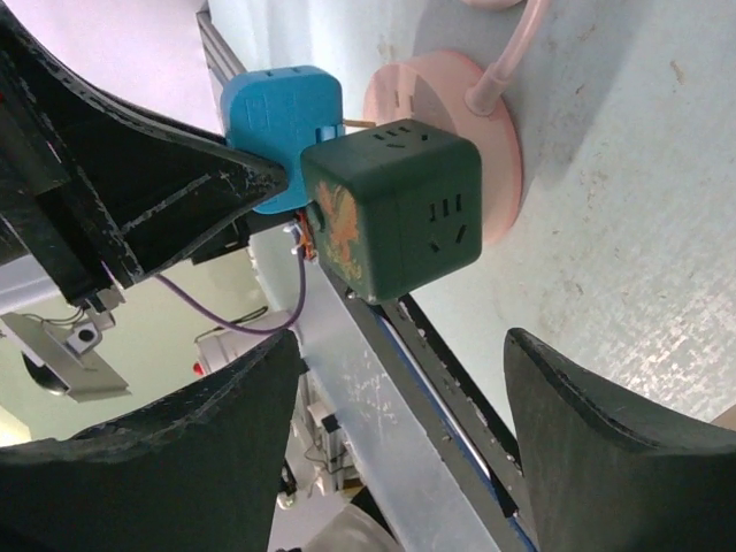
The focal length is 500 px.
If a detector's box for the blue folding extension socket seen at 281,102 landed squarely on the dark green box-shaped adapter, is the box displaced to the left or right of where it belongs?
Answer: right
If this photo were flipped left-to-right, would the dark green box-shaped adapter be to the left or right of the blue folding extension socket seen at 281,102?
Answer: left
